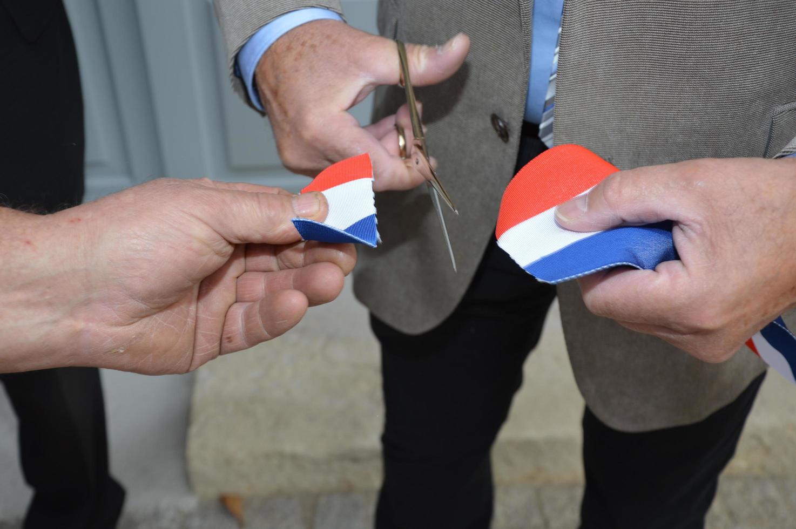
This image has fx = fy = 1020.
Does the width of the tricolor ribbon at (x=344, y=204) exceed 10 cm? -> No
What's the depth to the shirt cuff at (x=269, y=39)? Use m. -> 0.741
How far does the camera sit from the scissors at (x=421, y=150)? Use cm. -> 70.4
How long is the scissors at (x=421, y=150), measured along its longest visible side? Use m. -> 0.164
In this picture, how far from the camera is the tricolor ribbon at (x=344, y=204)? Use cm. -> 68.1
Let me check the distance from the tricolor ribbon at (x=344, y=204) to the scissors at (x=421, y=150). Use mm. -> 69
